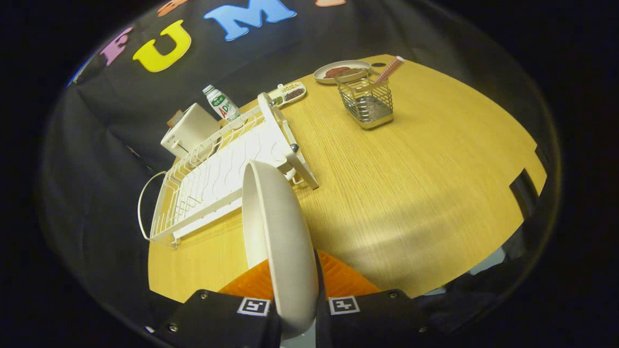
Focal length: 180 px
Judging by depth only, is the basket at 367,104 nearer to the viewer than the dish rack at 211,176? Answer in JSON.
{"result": true}
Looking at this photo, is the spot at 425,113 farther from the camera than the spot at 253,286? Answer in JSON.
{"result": true}
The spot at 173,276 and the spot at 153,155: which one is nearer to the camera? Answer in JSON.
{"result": "spot at 173,276"}
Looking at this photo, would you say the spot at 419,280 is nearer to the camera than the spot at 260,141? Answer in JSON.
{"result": true}
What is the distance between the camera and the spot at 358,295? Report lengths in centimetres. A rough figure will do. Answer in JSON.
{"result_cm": 7}
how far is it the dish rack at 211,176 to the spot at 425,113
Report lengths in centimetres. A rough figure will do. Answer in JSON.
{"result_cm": 51}
